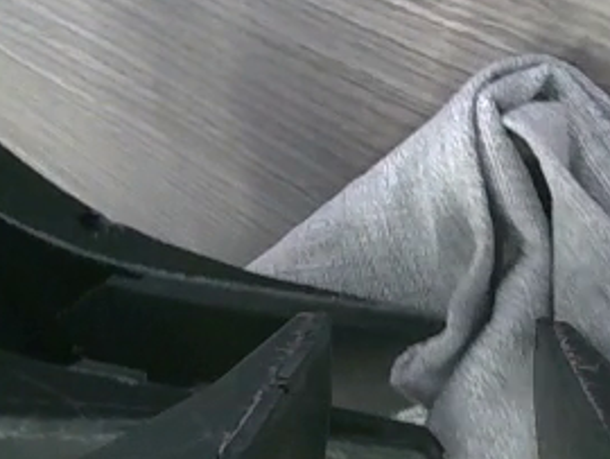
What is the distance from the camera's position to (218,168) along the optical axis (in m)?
0.25

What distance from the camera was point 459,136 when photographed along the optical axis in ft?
0.54

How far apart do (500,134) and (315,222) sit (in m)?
0.06

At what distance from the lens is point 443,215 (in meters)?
0.17

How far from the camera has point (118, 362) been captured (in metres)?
0.19

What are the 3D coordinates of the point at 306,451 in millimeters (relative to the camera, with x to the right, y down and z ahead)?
(0, 30, 122)

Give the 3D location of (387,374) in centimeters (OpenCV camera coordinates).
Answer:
(1.7, 2.9, 17.8)

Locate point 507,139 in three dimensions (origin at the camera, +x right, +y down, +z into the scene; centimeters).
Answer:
(3.7, -1.6, 15.8)

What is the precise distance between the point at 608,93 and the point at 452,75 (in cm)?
3.5

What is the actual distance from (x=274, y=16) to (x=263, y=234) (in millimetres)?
59

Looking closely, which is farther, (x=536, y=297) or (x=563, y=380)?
(x=536, y=297)

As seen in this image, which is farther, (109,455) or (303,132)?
(303,132)

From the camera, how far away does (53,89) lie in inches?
11.74

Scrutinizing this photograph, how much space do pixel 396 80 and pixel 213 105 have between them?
0.217 feet

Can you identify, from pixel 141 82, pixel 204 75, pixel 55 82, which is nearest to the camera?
pixel 204 75

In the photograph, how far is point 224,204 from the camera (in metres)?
0.25

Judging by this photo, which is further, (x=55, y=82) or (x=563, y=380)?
(x=55, y=82)

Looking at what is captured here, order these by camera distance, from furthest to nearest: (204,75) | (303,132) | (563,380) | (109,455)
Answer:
1. (204,75)
2. (303,132)
3. (563,380)
4. (109,455)

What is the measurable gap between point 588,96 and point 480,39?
0.092ft

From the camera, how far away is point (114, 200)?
0.29 meters

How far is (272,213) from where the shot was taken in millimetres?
234

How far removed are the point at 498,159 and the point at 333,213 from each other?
0.05 m

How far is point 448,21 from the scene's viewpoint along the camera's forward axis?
174mm
